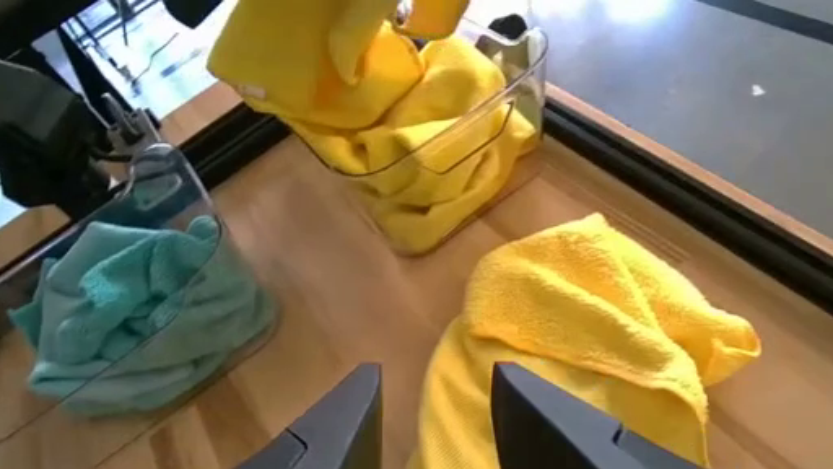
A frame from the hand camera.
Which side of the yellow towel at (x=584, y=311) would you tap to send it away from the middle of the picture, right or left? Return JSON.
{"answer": "left"}
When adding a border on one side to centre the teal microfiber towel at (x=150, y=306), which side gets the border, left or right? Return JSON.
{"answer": "left"}
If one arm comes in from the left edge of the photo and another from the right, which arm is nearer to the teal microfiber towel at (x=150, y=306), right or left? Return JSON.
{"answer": "left"}
